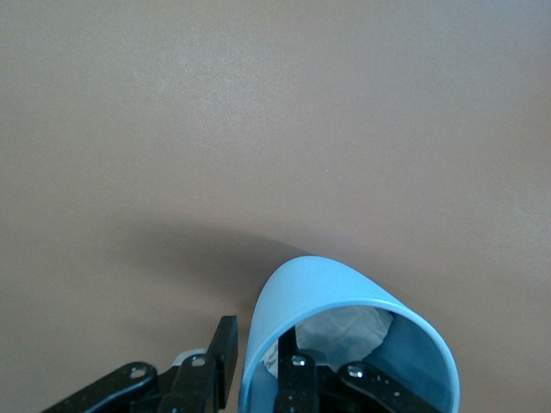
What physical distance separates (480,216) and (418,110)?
8.4 centimetres

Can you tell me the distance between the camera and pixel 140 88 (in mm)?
199

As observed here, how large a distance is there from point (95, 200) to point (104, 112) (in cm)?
5.4

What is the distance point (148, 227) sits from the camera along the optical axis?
0.21 meters

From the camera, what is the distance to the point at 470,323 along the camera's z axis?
0.769ft

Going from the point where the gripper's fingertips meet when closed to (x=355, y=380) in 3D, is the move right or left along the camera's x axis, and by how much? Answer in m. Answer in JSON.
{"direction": "right", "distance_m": 0.035}

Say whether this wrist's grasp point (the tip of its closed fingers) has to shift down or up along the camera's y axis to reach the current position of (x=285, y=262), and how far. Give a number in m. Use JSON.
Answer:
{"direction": "up", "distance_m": 0.028}

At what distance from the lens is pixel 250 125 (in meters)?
0.21

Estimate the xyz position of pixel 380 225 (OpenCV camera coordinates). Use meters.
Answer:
(0.068, 0.010, 0.221)

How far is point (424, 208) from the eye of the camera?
0.22 m

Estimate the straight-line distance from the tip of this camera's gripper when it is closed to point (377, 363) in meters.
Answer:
0.07

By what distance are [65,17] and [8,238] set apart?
136 mm

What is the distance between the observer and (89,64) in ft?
0.64

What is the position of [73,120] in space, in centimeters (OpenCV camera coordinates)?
(-12.3, -5.4, 19.8)

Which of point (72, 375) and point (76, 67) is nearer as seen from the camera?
point (76, 67)

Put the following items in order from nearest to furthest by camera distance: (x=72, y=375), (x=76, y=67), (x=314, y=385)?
1. (x=314, y=385)
2. (x=76, y=67)
3. (x=72, y=375)

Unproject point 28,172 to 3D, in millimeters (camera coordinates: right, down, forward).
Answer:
(-151, -23, 200)

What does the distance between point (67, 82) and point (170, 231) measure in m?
0.11

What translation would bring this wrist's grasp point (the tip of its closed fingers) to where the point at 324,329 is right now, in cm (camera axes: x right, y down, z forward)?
(3.8, 1.0, 3.5)

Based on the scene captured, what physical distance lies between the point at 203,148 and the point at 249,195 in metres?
0.04

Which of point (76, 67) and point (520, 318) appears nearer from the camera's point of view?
point (76, 67)

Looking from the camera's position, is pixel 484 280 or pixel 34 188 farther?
pixel 484 280

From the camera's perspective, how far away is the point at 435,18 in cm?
20.7

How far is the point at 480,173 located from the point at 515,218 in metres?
0.04

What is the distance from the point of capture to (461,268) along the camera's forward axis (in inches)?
9.01

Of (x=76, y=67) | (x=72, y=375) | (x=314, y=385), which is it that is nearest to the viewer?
(x=314, y=385)

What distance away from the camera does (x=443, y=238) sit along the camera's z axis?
8.86 inches
